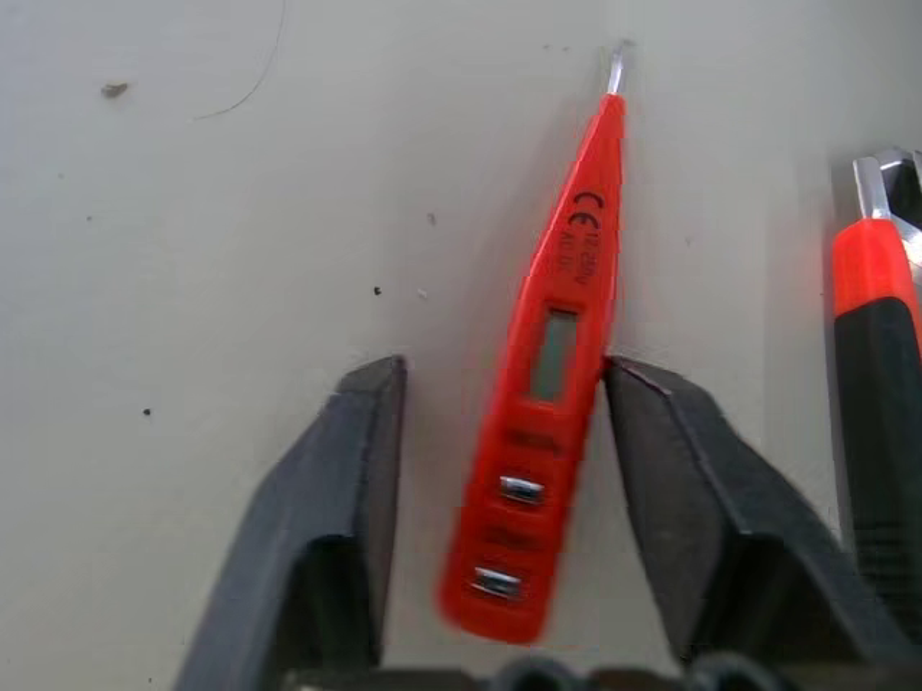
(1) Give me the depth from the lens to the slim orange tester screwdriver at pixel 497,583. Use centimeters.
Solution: Roughly 9.1 cm
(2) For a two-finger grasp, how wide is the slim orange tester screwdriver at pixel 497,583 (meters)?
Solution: Roughly 0.017 m
